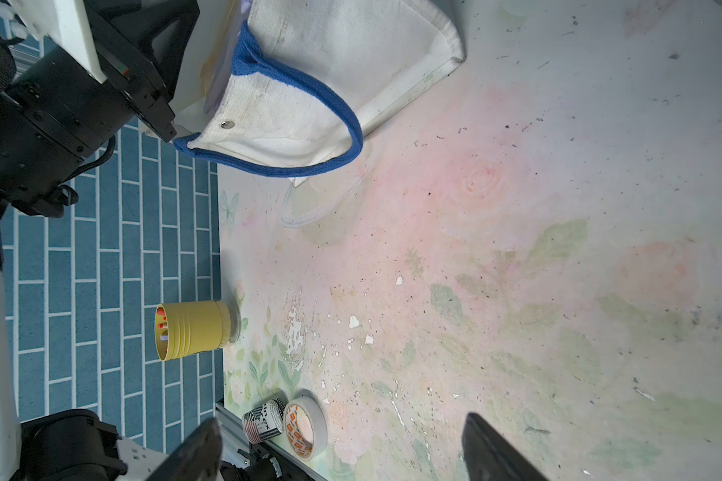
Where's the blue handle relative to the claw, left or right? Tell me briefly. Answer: Left!
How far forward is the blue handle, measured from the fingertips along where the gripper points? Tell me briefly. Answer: 19.0 centimeters along the approach axis.
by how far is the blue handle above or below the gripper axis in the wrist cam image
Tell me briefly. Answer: Target offset 11.6 centimeters up.
